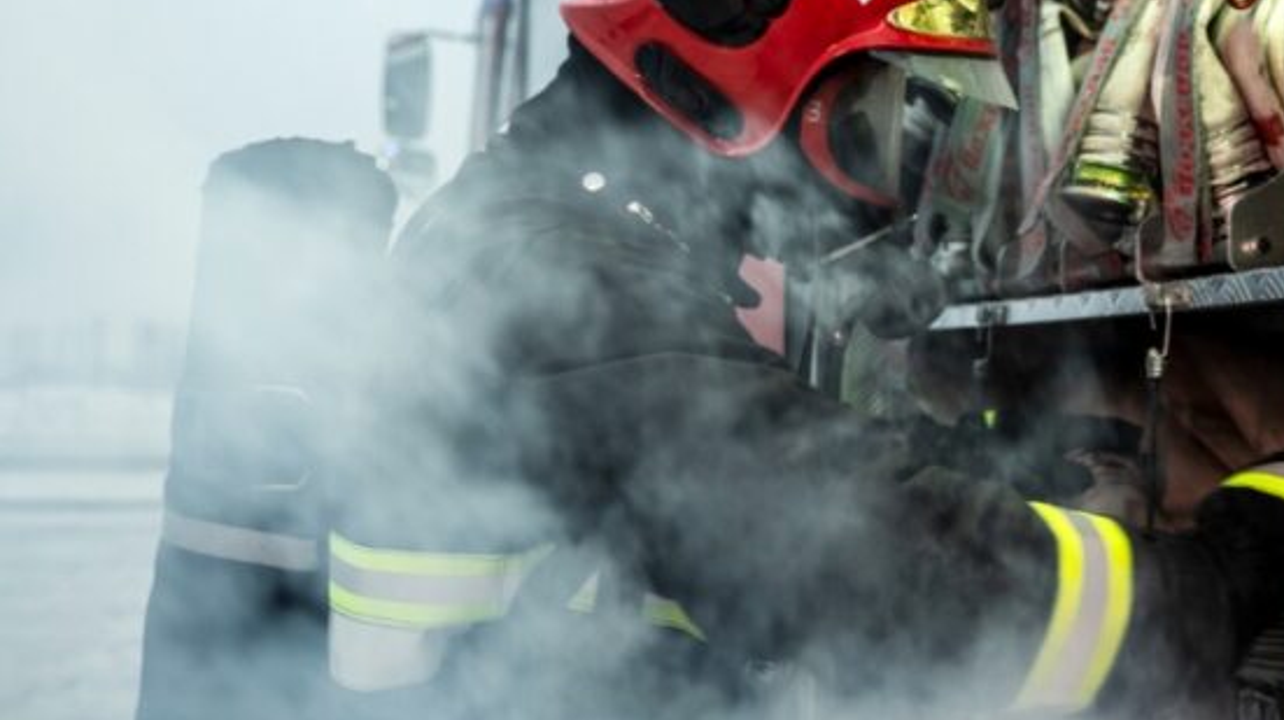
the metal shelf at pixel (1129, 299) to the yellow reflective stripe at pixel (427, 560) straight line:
0.6 m.
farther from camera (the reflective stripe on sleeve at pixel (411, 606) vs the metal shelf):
The metal shelf.
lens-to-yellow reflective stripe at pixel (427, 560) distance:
1.5 m.
